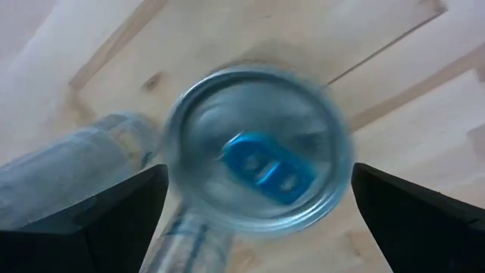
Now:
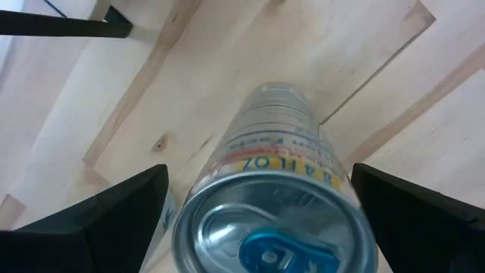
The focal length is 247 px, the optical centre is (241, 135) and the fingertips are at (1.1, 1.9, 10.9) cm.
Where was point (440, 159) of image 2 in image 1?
[414, 148]
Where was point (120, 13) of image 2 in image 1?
out of view
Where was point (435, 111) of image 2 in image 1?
[419, 102]
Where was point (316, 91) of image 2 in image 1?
[318, 58]
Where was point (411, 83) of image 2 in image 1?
[406, 69]
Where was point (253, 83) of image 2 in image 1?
[258, 38]
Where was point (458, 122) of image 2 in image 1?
[438, 116]
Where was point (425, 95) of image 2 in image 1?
[414, 85]
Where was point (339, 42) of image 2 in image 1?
[347, 17]
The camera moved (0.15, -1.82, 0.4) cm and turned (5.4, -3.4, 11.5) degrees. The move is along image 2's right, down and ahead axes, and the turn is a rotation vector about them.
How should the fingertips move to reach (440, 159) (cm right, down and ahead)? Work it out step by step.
Match in image 1: (414, 148)
Lens distortion: small
With the camera's turn undone = (414, 148) rotated by (-5.4, 3.4, -11.5) degrees = (439, 134)
Shift in y = 134 - 159 = -25 px
Pixels from centre = 134 - 135 = -1 px
Depth = (focal length * move down - pixels from centre * move ahead) / shift = (247 * (-1.82) - (-1) * 0.4) / (-25) = (-449.54 - (-0.4)) / (-25) = -449.14 / (-25) = 18.0 cm
Right of the camera: about 14.7 cm
Down from the camera: about 1.8 cm
From the fingertips = (right, down, depth) - fingertips = (14.7, 1.8, 18.0) - (1.1, 1.9, 10.9) = (13.6, -0.1, 7.1) cm
Is that point where the fingertips would close? no
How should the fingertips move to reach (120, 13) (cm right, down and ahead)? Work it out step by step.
Match in image 1: out of view, so can't triangulate
Depth by eye: about 17.8 cm
Right of the camera: about -8.9 cm
Down from the camera: about -8.9 cm
From the fingertips = (right, down, depth) - fingertips = (-8.9, -8.9, 17.8) - (1.1, 1.9, 10.9) = (-10.0, -10.8, 6.9) cm
Is that point where the fingertips would close? no
